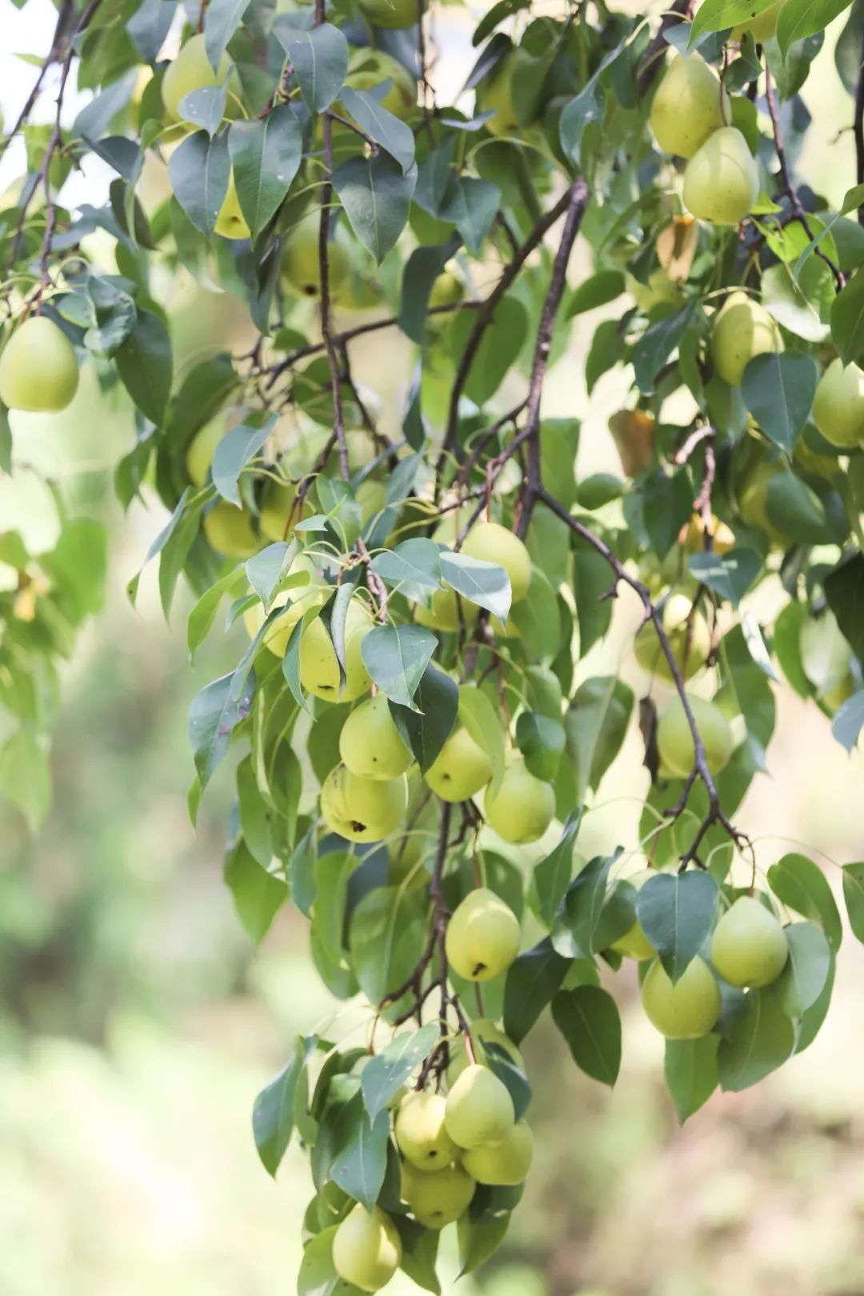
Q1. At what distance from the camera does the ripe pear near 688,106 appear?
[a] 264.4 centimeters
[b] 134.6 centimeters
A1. [b] 134.6 centimeters

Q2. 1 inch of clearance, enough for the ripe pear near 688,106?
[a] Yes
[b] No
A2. [b] No

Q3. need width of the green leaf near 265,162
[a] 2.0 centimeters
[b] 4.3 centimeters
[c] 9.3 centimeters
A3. [b] 4.3 centimeters

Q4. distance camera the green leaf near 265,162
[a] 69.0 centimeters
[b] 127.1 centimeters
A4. [b] 127.1 centimeters

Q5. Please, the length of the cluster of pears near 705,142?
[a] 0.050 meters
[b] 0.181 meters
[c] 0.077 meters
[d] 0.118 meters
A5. [d] 0.118 meters

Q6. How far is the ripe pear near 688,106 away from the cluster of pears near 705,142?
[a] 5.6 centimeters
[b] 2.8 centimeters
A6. [b] 2.8 centimeters

